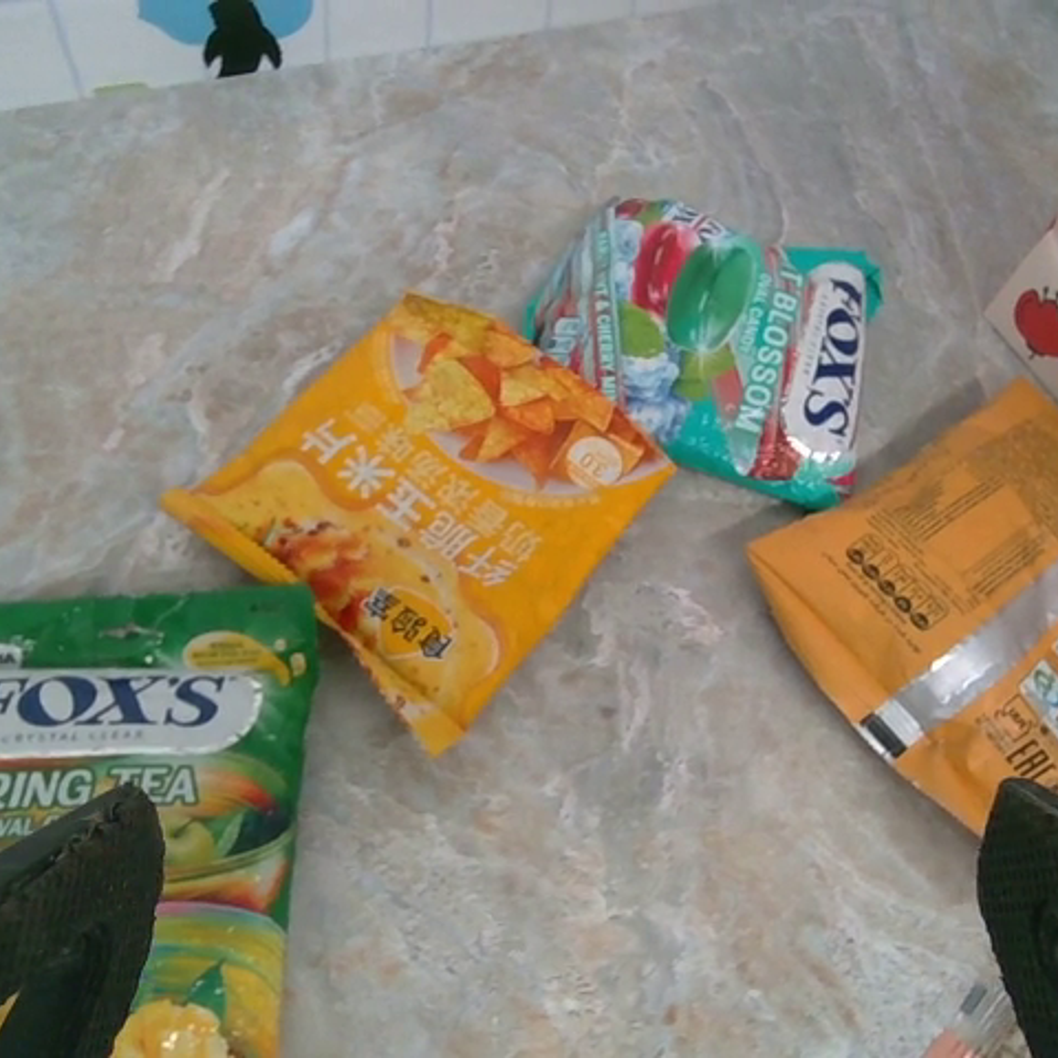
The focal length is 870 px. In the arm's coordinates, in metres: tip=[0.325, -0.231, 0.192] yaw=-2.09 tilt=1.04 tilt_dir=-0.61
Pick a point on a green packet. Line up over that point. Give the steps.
Green packet: pixel (12, 710)
Where the gripper would land: (474, 975)
Gap right in the image ≈ -0.141 m
Gap up in the image ≈ 0.065 m
Image right, in the arm's axes = (cos(yaw), sin(yaw)) = (cos(-2.09), sin(-2.09)) = (-0.496, -0.868)
Image up, in the arm's axes = (-sin(yaw), cos(yaw)) = (0.868, -0.496)
Move = gap right × image right + gap up × image up = -0.141 × (-0.496, -0.868) + 0.065 × (0.868, -0.496) = (0.126, 0.090) m
Goal = tip + move = (0.325, -0.231) + (0.126, 0.090) = (0.451, -0.141) m
Length of the move = √(0.126² + 0.090²) = 0.155 m
Lined up before moving (within 0.02 m)? 0.155 ≥ 0.02, so no
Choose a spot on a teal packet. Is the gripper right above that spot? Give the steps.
Teal packet: pixel (726, 340)
Where the gripper would land: (474, 975)
Gap right in the image ≈ 0.086 m
Gap up in the image ≈ 0.226 m
Image right, in the arm's axes = (cos(yaw), sin(yaw)) = (cos(-2.09), sin(-2.09)) = (-0.496, -0.868)
Image up, in the arm's axes = (-sin(yaw), cos(yaw)) = (0.868, -0.496)
Move = gap right × image right + gap up × image up = 0.086 × (-0.496, -0.868) + 0.226 × (0.868, -0.496) = (0.154, -0.187) m
Goal = tip + move = (0.325, -0.231) + (0.154, -0.187) = (0.479, -0.418) m
Length of the move = √(0.154² + (-0.187)²) = 0.242 m
Lined up (within 0.02 m)? 0.242 ≥ 0.02, so no
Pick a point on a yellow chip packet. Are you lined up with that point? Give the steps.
Yellow chip packet: pixel (446, 483)
Where the gripper would land: (474, 975)
Gap right in the image ≈ -0.020 m
Gap up in the image ≈ 0.158 m
Image right, in the arm's axes = (cos(yaw), sin(yaw)) = (cos(-2.09), sin(-2.09)) = (-0.496, -0.868)
Image up, in the arm's axes = (-sin(yaw), cos(yaw)) = (0.868, -0.496)
Move = gap right × image right + gap up × image up = -0.020 × (-0.496, -0.868) + 0.158 × (0.868, -0.496) = (0.147, -0.061) m
Goal = tip + move = (0.325, -0.231) + (0.147, -0.061) = (0.472, -0.292) m
Length of the move = √(0.147² + (-0.061)²) = 0.159 m
Lined up (within 0.02 m)? 0.159 ≥ 0.02, so no
